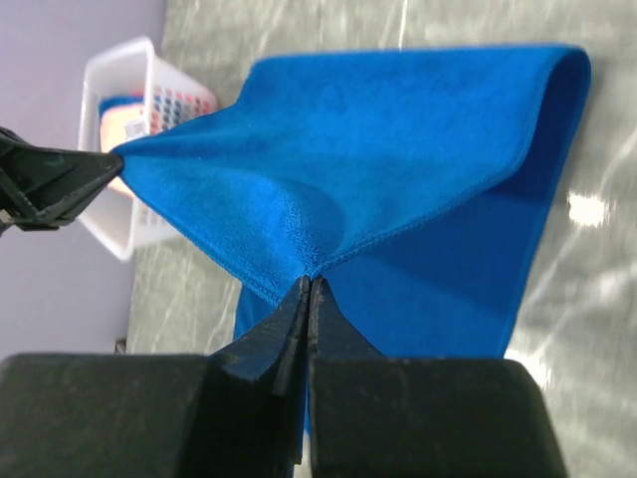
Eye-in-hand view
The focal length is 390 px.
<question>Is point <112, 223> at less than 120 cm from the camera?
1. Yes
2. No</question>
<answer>1. Yes</answer>
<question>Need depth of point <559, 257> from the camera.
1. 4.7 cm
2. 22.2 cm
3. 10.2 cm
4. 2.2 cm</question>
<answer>2. 22.2 cm</answer>
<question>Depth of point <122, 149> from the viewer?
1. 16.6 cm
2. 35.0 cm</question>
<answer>2. 35.0 cm</answer>
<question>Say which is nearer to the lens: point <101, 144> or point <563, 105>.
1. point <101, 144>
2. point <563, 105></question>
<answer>2. point <563, 105></answer>
